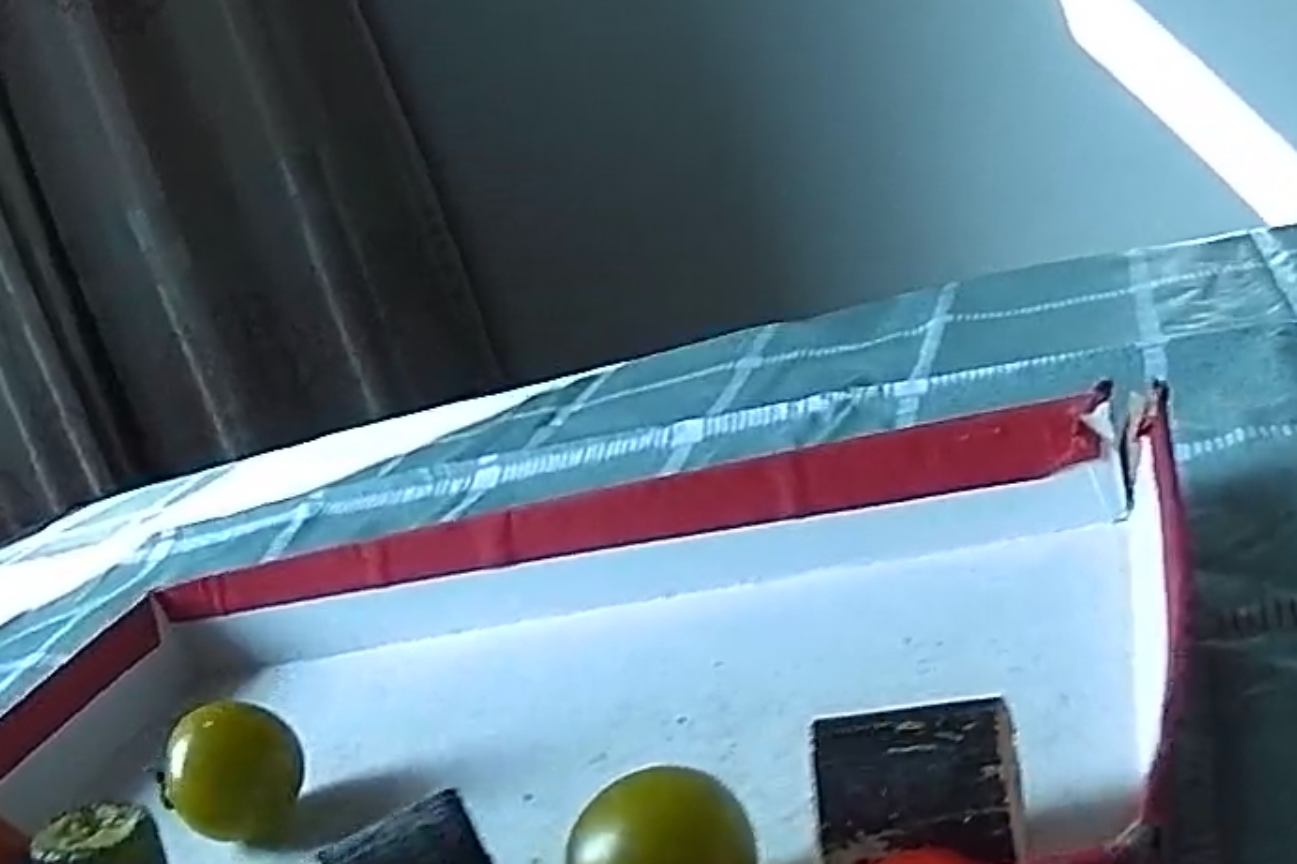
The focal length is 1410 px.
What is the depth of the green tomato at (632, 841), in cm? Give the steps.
True size ≈ 3.2 cm
Endpoints: (566, 846), (753, 833)
Size in pixels = √((753 - 566)² + (846 - 833)²) = 187 px
Depth = focal length · true size / size in pixels = 1410 · 3.2 / 187 = 24.1 cm
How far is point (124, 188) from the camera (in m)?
1.091
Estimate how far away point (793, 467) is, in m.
0.362
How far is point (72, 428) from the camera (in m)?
1.077
